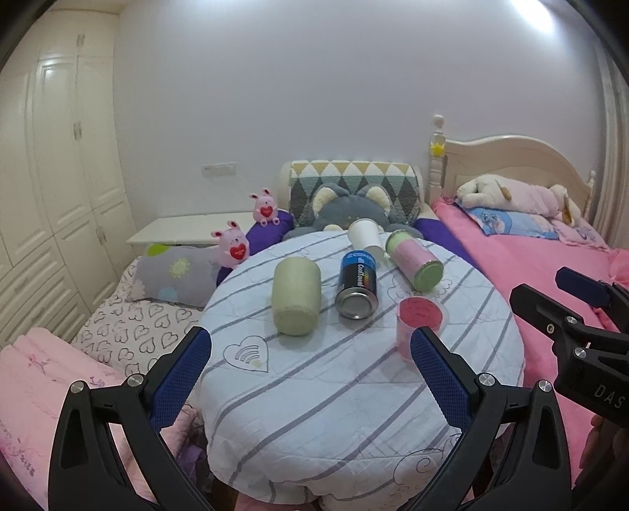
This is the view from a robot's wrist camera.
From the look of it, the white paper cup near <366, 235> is 48.4 cm from the camera.
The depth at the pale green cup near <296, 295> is 32.6 cm.
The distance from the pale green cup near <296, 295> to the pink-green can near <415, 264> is 21.3 cm.
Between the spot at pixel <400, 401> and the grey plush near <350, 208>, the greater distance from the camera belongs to the grey plush near <350, 208>.
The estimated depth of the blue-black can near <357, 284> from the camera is 34.0 cm.
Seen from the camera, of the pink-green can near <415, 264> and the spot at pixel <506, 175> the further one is the spot at pixel <506, 175>.
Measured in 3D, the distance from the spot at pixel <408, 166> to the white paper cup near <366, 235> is 90.9 cm.
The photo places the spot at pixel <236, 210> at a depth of 151.1 cm.
